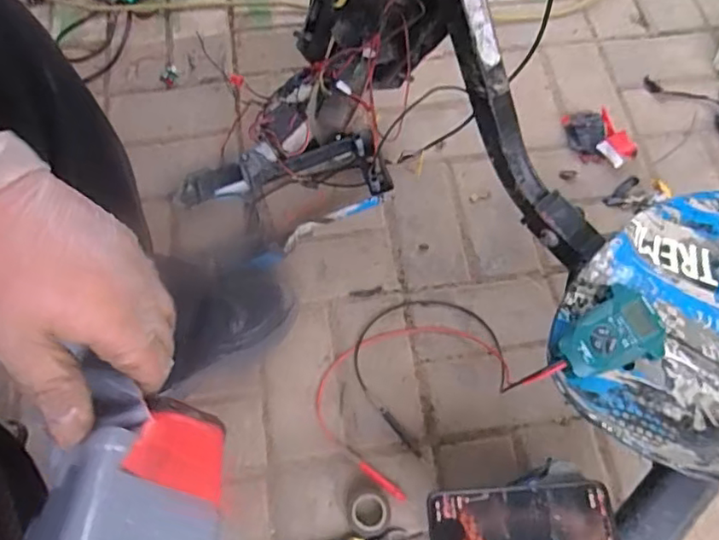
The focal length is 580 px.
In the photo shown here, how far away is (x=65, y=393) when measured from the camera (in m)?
0.245

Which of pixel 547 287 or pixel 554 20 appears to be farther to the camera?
pixel 554 20

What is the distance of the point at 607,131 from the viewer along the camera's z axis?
0.858 metres

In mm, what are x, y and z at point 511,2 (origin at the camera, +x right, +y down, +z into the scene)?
(259, -455, 1008)

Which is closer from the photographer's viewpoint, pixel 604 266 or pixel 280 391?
pixel 604 266

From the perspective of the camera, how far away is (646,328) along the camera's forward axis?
558 millimetres

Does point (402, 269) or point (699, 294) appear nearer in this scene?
point (699, 294)

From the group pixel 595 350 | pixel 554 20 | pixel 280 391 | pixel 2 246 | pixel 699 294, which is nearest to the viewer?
pixel 2 246

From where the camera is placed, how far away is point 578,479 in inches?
21.10

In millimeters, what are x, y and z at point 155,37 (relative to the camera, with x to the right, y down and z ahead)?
(-327, -372, 937)

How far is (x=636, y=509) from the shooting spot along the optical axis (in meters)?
0.547

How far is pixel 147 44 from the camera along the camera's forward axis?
3.060 feet

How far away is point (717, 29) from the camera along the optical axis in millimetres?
1007

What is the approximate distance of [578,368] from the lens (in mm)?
539

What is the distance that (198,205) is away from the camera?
80.3 cm

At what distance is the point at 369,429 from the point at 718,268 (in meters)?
0.425

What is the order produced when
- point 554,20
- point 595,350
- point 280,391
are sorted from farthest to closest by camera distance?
1. point 554,20
2. point 280,391
3. point 595,350

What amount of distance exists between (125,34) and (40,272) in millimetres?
856

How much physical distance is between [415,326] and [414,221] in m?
0.155

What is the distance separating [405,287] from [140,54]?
57.0cm

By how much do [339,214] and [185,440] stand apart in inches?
21.48

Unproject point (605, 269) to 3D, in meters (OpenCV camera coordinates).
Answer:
(0.248, 0.000, 0.586)

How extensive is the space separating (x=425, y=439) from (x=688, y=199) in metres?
0.399
